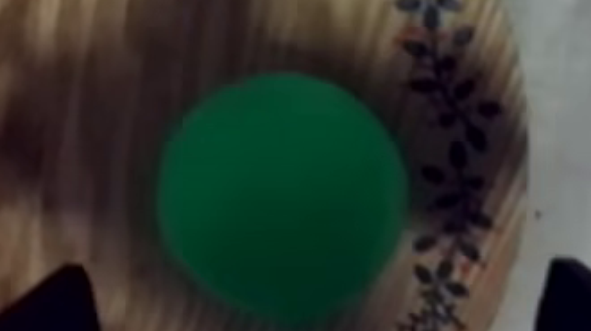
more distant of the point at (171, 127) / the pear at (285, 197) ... point at (171, 127)
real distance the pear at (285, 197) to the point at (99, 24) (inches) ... 3.4
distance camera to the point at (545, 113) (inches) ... 8.2
